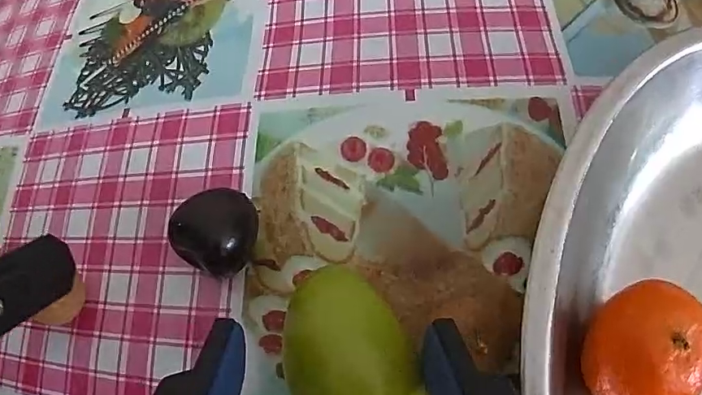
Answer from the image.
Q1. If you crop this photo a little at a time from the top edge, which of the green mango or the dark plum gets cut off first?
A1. the dark plum

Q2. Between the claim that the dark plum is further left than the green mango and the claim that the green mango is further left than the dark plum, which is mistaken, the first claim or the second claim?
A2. the second claim

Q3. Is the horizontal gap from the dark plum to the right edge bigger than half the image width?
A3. yes

